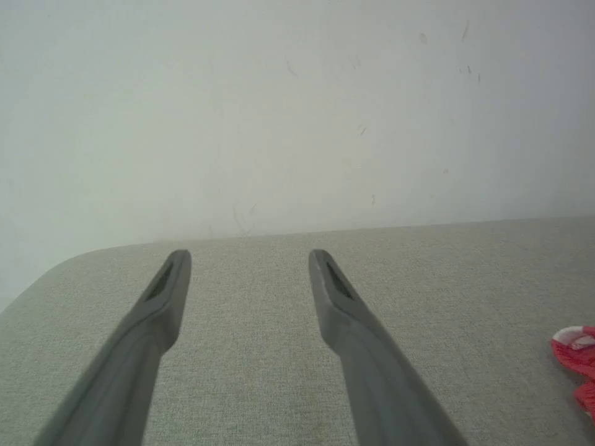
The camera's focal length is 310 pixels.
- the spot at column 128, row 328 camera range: 7cm
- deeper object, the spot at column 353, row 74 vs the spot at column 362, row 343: The spot at column 353, row 74
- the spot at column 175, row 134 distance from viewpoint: 52cm
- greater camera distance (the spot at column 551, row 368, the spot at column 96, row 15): The spot at column 96, row 15
